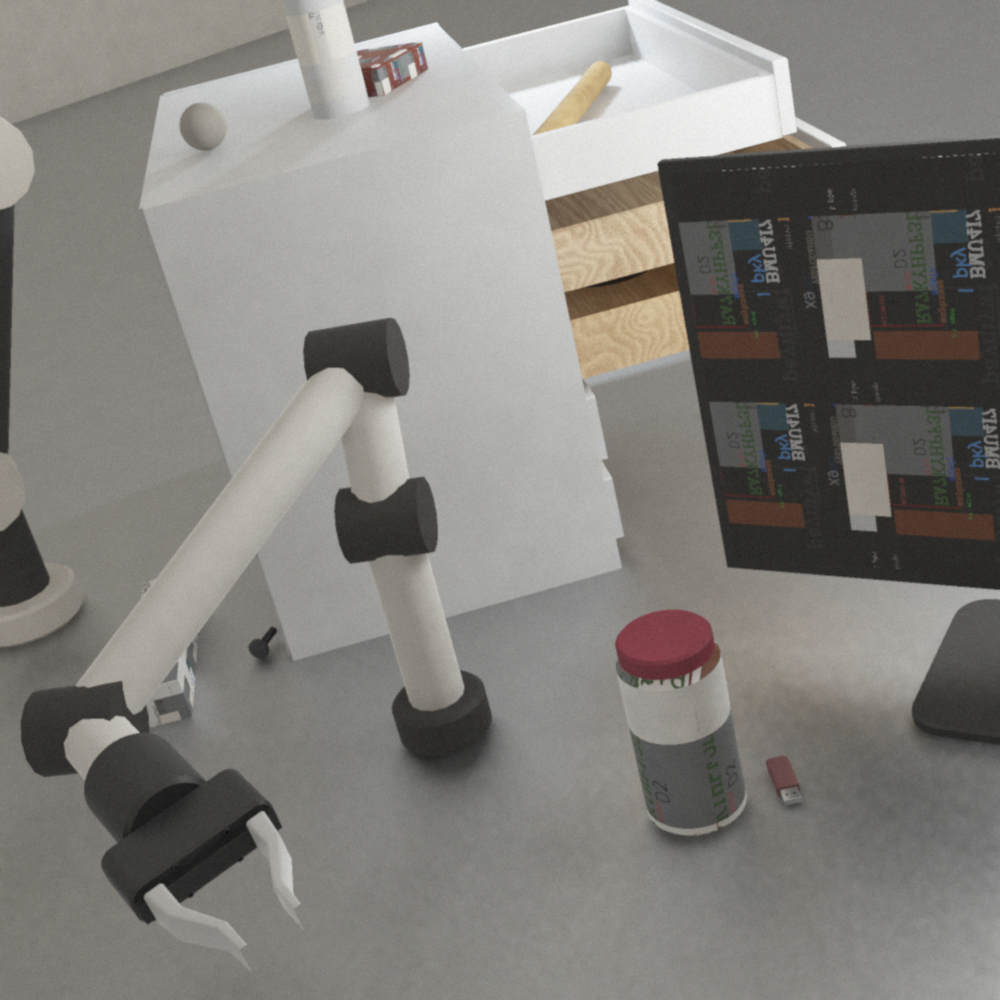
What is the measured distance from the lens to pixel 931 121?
7.902 ft

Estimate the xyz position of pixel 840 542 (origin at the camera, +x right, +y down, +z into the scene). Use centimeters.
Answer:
(25.4, 3.2, 112.2)

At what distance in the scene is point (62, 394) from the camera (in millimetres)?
2151

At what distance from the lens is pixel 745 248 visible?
104.0 centimetres

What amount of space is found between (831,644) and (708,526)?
0.239 m

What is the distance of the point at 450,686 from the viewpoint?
1.169 metres

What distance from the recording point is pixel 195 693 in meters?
1.342

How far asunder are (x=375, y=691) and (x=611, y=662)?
204 millimetres

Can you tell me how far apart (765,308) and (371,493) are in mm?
311

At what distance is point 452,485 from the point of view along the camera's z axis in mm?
1310

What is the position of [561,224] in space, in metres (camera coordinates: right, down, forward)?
(0.059, -0.264, 1.445)

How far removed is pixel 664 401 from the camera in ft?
5.502

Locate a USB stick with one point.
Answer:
[784,779]

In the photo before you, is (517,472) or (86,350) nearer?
(517,472)

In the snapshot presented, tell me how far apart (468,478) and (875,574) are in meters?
0.367

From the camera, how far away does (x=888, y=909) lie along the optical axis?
932 millimetres

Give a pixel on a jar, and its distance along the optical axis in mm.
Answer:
(680,722), 981 mm

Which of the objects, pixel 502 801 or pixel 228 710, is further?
pixel 228 710
